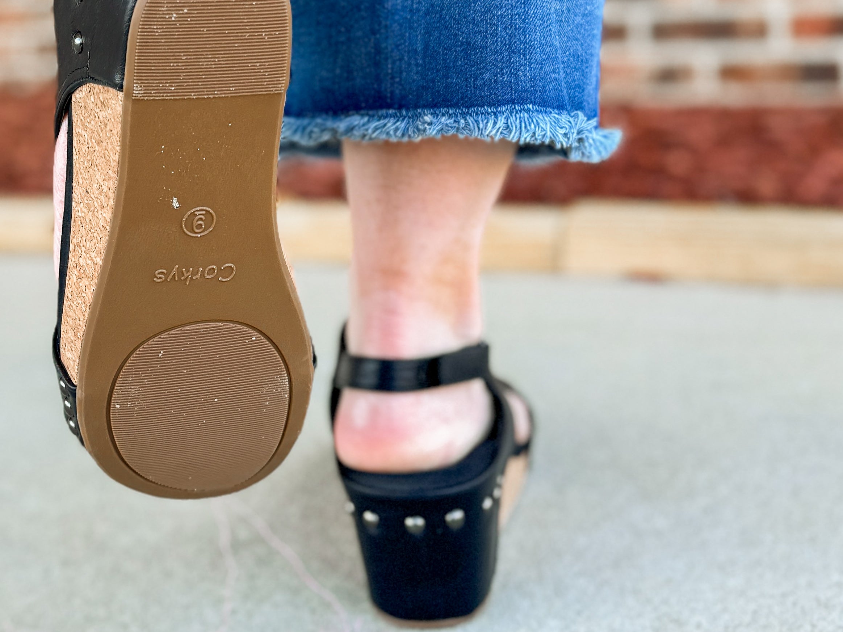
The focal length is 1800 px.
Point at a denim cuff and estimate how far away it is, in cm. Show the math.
Pixel: (458, 124)
Edge pixels: (286, 124), (620, 134)
Apparent span = sqrt((620 - 286)^2 + (134 - 124)^2) = 334 px
Physical span: about 15.0 cm
Depth = focal length * physical span / apparent span = 1800 * 15.0 / 334 = 80.8 cm
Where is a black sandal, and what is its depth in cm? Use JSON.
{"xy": [175, 177], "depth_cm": 68.5}
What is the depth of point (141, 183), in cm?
68.4
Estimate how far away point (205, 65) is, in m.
0.675
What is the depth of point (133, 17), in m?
0.668
